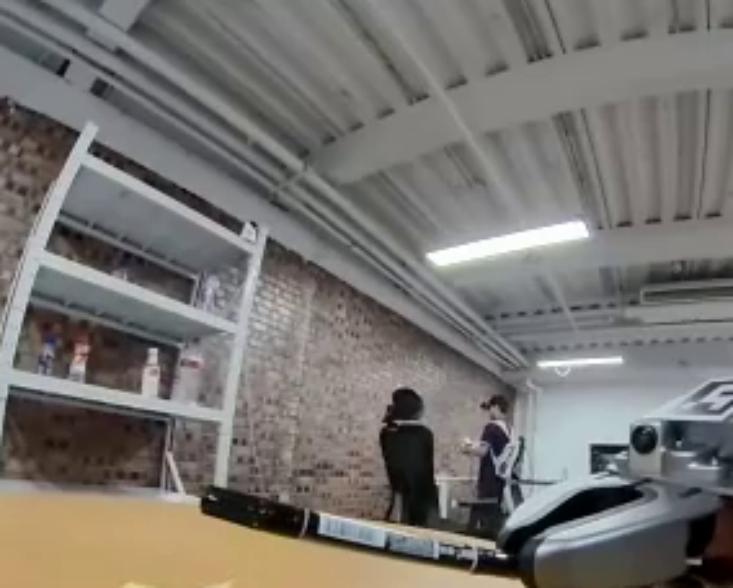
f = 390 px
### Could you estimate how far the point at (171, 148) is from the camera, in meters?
around 2.47 m

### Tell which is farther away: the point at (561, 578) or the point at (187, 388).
the point at (187, 388)

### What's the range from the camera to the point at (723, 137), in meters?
around 1.96 m

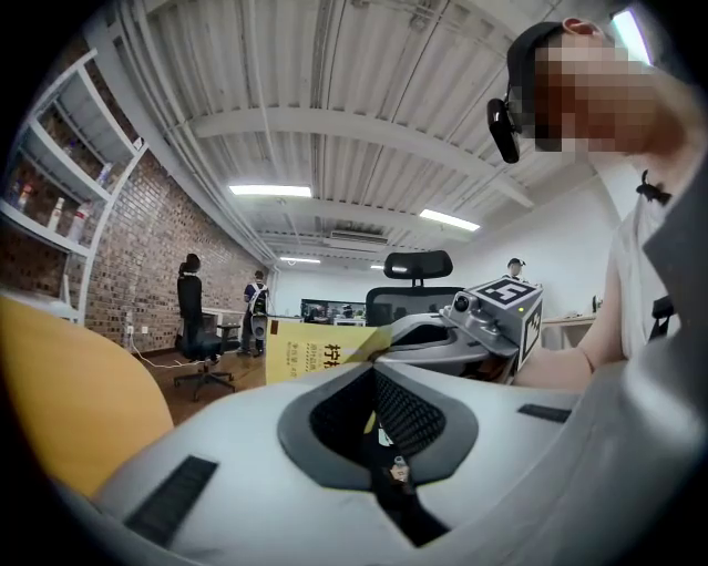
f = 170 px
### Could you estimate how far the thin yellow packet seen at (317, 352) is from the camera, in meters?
around 0.12 m

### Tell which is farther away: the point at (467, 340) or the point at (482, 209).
the point at (482, 209)

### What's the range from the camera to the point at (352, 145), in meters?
around 1.86 m

